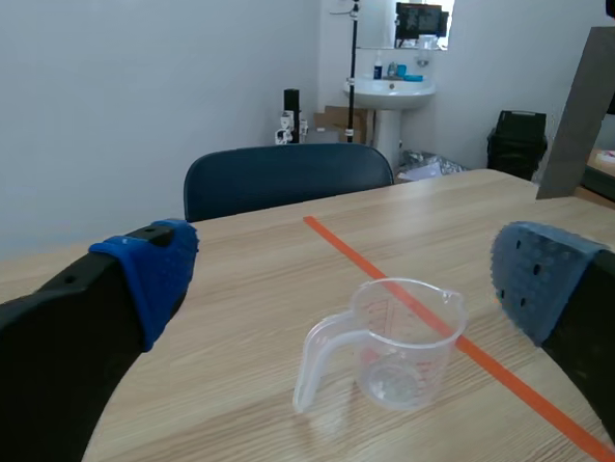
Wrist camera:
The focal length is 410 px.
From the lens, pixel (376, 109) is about 2.5 m away.
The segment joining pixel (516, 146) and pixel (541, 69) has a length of 0.5 m.
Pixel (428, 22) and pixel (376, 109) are 0.6 m apart.
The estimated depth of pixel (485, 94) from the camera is 2.5 m.
